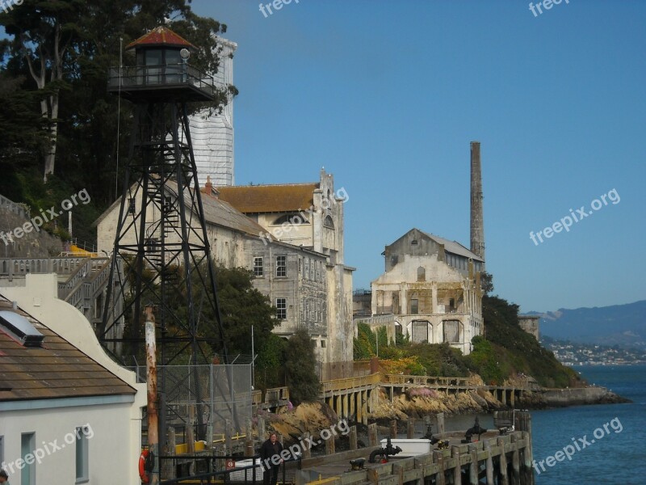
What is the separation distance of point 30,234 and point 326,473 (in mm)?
26233

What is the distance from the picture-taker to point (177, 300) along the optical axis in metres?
53.6

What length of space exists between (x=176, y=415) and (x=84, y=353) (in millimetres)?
11933

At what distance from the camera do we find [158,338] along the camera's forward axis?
3962cm

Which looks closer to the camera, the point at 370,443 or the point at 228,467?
the point at 228,467

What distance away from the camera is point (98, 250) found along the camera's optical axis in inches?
2354

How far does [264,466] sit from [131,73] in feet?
61.2

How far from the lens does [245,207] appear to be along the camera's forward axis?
79.8m

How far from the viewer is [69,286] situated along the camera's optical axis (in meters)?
43.9

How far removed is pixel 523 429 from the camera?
4422 centimetres

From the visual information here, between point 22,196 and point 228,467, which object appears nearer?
point 228,467

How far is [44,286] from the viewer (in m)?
24.1

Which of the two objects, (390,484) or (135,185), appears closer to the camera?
(390,484)

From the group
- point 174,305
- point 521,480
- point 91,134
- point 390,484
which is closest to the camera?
point 390,484

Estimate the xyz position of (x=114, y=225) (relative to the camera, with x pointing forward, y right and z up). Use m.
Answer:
(60.22, -10.78, 0.85)

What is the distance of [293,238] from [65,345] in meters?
54.2

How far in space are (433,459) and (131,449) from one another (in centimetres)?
1283

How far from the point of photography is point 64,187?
6531cm

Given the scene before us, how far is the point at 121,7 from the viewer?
223ft

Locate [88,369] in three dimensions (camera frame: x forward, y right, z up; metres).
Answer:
(23.06, -4.64, -2.52)

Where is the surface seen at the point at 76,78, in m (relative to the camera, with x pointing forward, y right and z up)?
(67.81, -14.35, 9.56)

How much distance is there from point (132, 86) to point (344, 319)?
41917 millimetres

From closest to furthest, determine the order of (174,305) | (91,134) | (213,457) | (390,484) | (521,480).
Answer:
(213,457) → (390,484) → (521,480) → (174,305) → (91,134)
